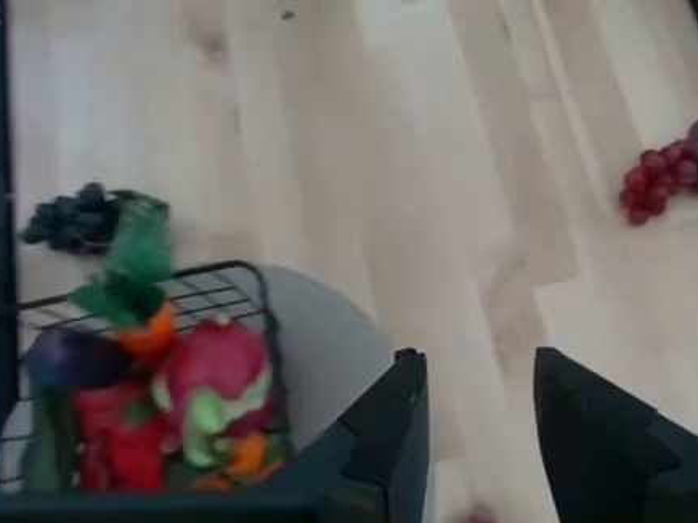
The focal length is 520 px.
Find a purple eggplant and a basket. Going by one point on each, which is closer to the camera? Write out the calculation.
Purple eggplant: pixel (76, 360), depth ≈ 30.6 cm
Basket: pixel (214, 289), depth ≈ 47.7 cm
Depths: 30.6 < 47.7
Closer to the camera: purple eggplant
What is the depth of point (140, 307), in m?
0.33
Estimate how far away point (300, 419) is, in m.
0.45
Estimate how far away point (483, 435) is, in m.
0.44
